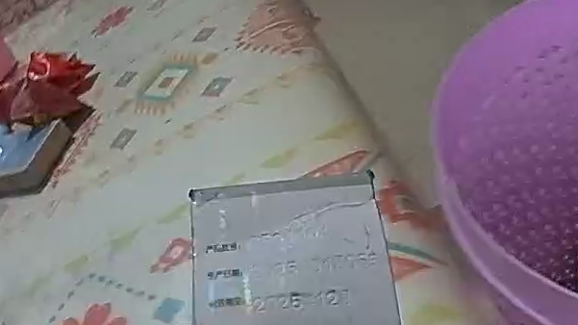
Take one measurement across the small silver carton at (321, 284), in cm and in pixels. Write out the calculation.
Real size: about 3.3 cm
Endpoints: (192, 299), (392, 277)
Size in pixels = sqrt((392 - 192)^2 + (299 - 277)^2) = 201 px
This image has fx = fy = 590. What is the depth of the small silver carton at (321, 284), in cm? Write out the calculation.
Distance = focal length * real size / size in pixels = 590 * 3.3 / 201 = 9.7 cm
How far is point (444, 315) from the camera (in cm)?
19.8
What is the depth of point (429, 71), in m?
1.571
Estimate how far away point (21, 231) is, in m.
0.363
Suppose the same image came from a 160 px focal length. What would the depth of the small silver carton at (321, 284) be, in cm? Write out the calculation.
Distance = focal length * real size / size in pixels = 160 * 3.3 / 201 = 2.6 cm
